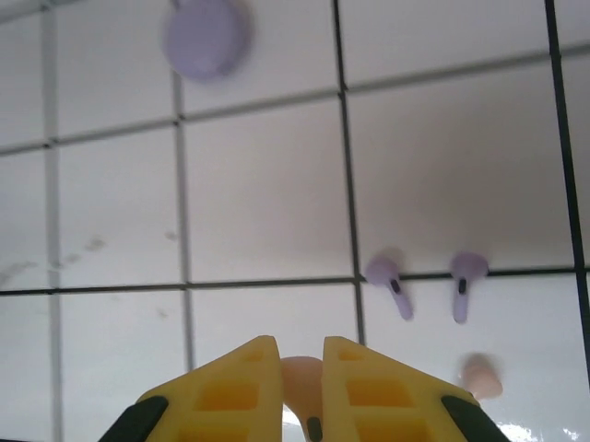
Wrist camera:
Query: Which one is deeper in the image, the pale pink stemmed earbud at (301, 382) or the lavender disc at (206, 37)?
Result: the lavender disc
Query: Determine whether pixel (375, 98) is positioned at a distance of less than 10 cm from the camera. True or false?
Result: false
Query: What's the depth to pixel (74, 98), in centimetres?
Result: 24.3 cm.
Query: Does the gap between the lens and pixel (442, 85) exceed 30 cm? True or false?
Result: false
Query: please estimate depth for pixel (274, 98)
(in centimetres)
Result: Pixel (274, 98) sits about 20.4 cm away.
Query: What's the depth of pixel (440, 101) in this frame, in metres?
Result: 0.181 m.
